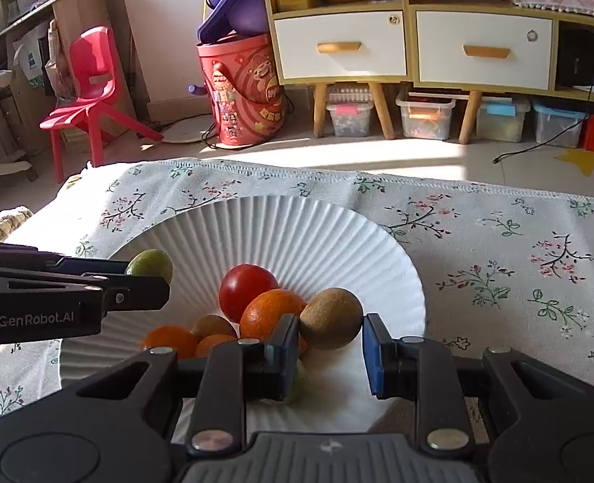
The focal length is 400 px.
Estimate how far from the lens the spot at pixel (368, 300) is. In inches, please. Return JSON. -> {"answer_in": 8.7}
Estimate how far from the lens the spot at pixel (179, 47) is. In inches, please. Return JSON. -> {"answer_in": 56.8}
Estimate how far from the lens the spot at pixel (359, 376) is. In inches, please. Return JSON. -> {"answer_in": 7.2}
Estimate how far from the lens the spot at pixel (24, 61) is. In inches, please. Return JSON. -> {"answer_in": 57.4}
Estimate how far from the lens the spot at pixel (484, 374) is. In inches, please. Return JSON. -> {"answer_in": 3.2}
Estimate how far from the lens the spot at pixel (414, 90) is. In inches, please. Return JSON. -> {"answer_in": 42.1}
